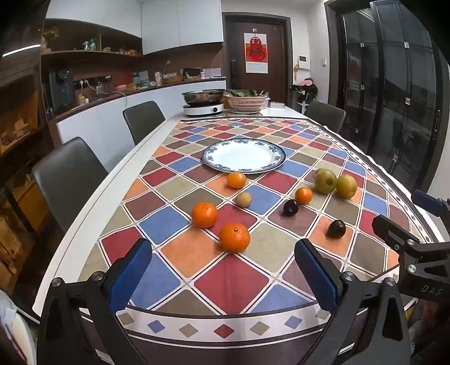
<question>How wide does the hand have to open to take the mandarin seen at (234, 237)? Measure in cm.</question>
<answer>about 4.1 cm</answer>
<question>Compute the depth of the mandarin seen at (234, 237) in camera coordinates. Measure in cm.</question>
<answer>about 21.1 cm</answer>
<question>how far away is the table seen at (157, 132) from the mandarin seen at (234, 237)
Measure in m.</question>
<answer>about 0.702 m</answer>
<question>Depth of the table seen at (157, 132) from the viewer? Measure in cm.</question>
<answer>about 73.9 cm</answer>
